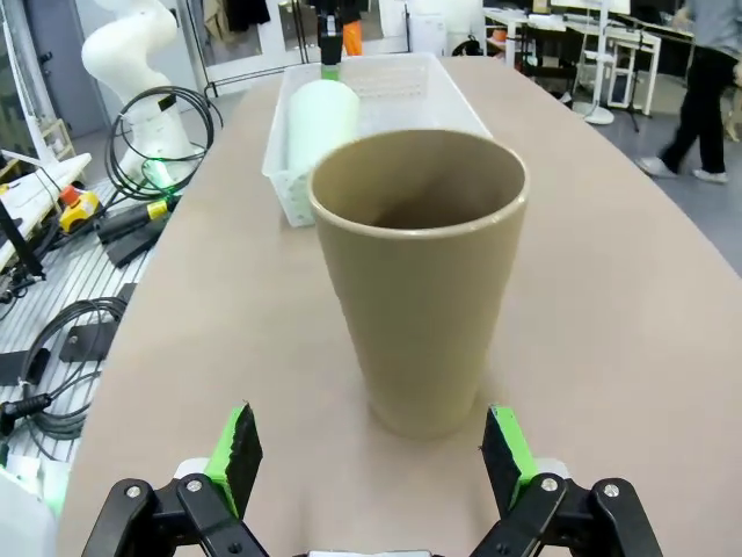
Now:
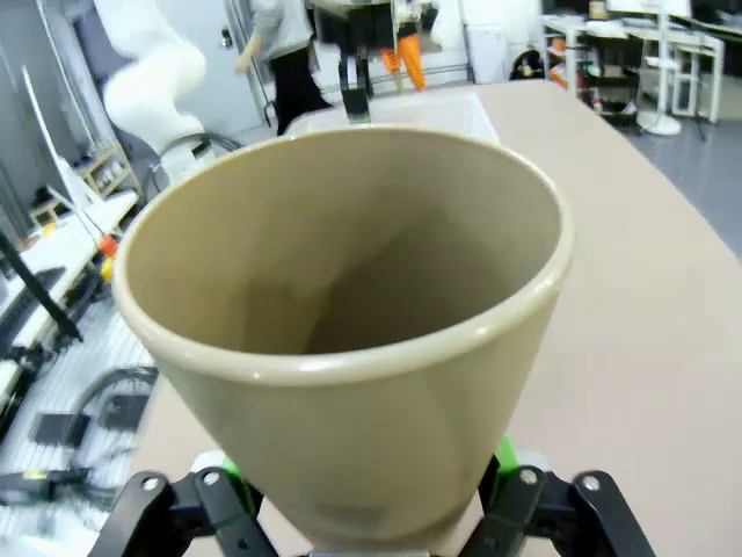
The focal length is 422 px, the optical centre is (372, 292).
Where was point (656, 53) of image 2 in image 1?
[595, 48]
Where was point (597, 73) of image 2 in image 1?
[535, 63]
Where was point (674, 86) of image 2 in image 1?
[610, 79]
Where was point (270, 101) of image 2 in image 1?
[210, 82]
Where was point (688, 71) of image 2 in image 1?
[625, 66]
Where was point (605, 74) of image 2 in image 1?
[543, 65]
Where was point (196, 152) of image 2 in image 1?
[162, 104]
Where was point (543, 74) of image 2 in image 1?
hidden
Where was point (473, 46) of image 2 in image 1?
[414, 35]
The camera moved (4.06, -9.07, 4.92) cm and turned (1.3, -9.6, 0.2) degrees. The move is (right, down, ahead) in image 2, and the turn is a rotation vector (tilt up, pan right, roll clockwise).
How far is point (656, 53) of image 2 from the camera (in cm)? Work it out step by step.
Match in image 1: (595, 48)
Lens distortion: too large to triangulate
Estimated depth ≈ 213.0 cm
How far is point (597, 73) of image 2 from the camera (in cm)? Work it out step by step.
Match in image 1: (535, 63)
Lens distortion: too large to triangulate
Estimated depth ≈ 221.0 cm
